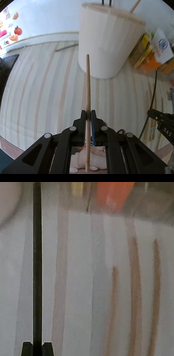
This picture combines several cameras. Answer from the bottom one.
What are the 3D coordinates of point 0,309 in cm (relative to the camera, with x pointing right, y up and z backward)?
(-8.3, -3.9, -17.2)

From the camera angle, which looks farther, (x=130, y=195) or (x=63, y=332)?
(x=130, y=195)

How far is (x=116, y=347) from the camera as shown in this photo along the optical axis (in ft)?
0.567

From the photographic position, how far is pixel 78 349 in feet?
0.550

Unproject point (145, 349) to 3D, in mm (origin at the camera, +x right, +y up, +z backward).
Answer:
(62, -76, -176)

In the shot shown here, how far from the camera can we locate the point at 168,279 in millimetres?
205

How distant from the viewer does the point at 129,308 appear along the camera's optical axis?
0.617 ft

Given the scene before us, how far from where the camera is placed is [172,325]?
188mm

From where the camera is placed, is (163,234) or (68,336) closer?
(68,336)

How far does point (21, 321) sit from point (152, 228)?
0.602 ft

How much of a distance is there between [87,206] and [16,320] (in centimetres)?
15.3

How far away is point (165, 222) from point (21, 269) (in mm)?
187

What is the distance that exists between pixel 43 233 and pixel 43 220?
0.76 inches

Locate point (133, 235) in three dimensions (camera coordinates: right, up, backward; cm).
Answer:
(5.5, 3.9, -21.9)

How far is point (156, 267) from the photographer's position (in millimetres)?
208

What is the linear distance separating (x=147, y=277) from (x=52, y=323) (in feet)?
0.363

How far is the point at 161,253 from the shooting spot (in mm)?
216

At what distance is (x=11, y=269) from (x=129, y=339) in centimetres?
13.9

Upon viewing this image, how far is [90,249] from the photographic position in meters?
0.206

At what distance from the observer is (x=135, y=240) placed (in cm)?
21.7

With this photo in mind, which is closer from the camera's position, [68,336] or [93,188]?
[68,336]
